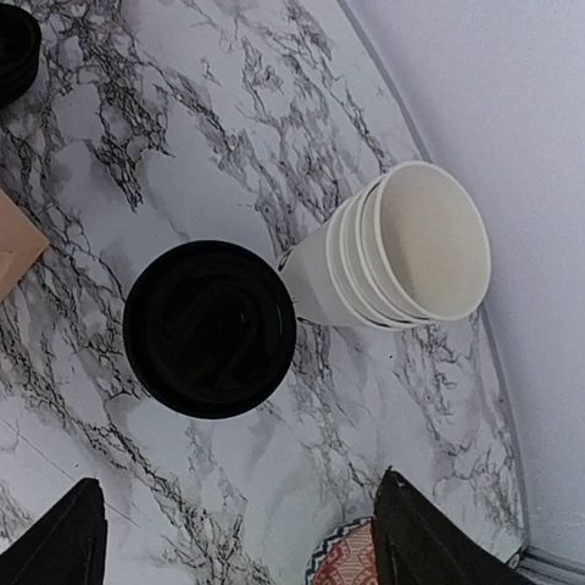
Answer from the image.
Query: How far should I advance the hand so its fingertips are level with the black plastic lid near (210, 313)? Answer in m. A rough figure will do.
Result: 0.11 meters
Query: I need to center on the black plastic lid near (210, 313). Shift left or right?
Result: Left
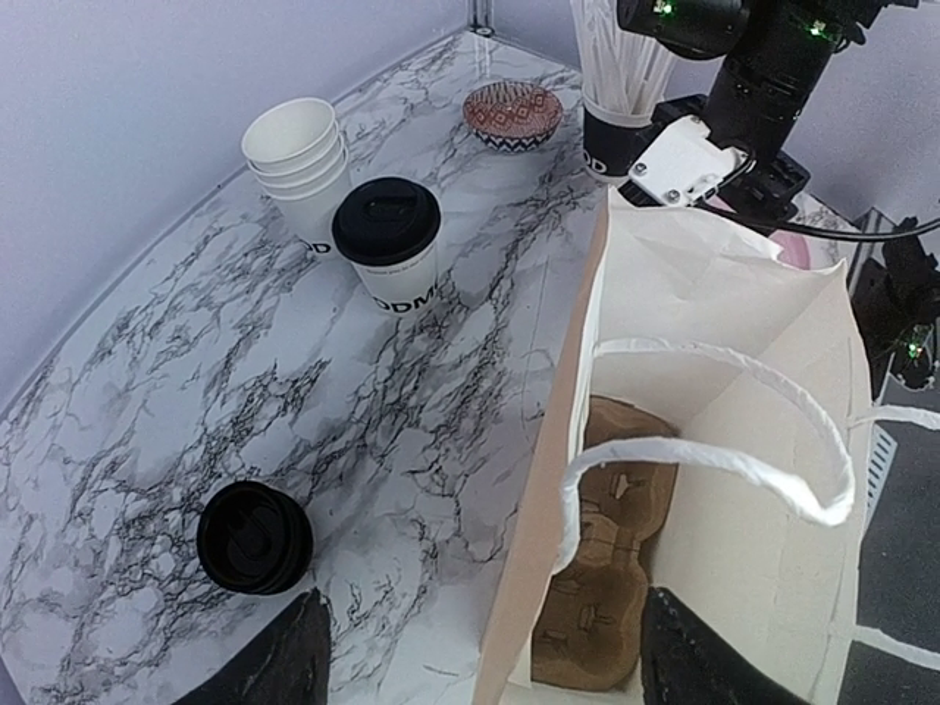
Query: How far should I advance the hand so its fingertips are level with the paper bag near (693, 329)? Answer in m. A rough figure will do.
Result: 0.16 meters
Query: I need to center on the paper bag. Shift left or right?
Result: Right
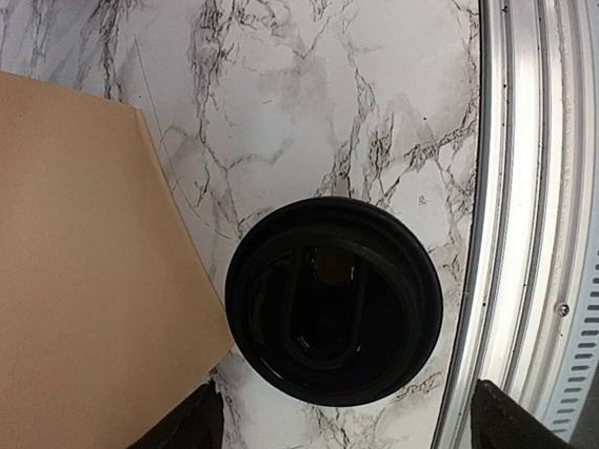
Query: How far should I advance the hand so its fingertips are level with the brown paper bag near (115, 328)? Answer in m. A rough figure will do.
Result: 0.05 meters
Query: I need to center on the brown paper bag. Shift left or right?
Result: Left
